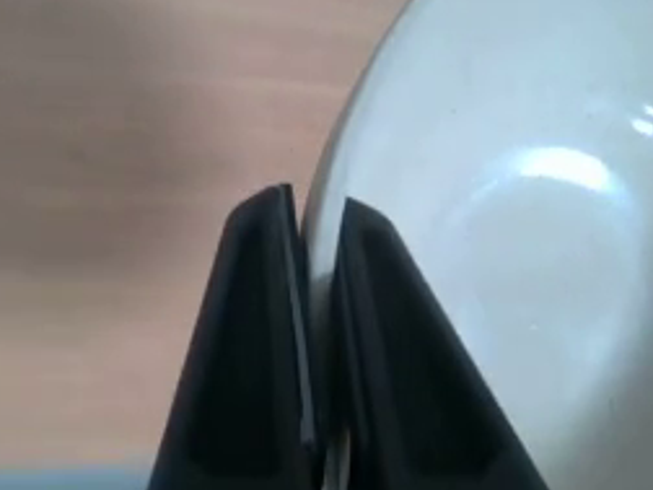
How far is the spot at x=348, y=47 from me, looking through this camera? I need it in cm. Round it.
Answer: 36 centimetres
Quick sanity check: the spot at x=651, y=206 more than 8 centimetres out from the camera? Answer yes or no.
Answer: Yes
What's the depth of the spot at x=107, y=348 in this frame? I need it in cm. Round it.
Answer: 27 centimetres
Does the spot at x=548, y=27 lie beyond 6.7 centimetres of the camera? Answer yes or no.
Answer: Yes
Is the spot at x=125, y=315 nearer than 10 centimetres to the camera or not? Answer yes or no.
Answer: No
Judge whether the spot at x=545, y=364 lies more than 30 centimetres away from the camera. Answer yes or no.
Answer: No
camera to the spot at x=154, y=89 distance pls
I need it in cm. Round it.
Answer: 32 centimetres
